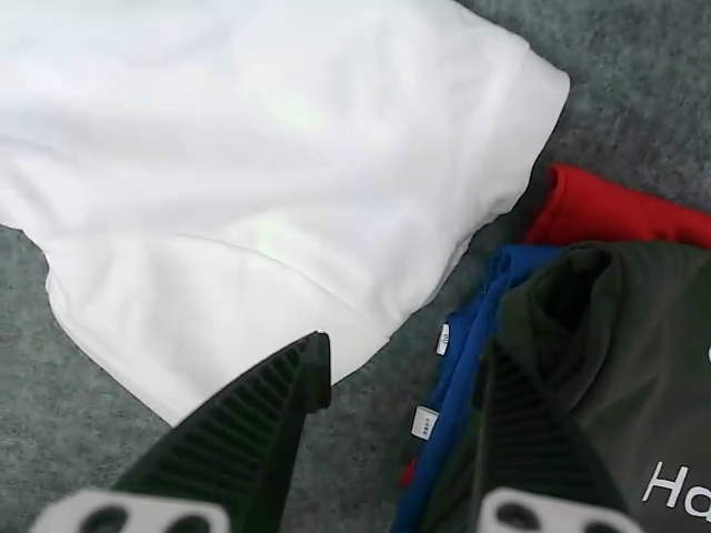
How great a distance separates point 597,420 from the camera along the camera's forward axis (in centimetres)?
18.1

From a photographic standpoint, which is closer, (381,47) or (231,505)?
(231,505)

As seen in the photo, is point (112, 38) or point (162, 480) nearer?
point (162, 480)

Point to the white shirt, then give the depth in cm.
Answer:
(257, 167), 20.0 cm

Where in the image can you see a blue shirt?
(467,379)

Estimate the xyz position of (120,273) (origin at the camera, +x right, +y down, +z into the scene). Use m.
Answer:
(-0.101, 0.003, 0.207)

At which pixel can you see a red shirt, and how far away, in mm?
(606,212), 193 mm

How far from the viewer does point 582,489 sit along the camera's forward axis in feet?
0.269

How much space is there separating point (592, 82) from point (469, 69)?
0.204 feet

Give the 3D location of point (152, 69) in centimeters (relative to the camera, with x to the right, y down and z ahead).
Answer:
(-8.0, -7.4, 18.8)

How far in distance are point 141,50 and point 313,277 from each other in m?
0.108

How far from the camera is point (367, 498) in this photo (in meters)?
0.247

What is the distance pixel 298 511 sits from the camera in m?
0.245

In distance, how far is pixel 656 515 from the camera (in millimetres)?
214

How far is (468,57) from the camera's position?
0.175m

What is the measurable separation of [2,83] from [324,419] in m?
0.187

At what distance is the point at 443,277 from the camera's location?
213 millimetres

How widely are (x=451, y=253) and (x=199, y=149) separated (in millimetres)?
109

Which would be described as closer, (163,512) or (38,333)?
(163,512)

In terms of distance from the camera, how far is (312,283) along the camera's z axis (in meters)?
0.215
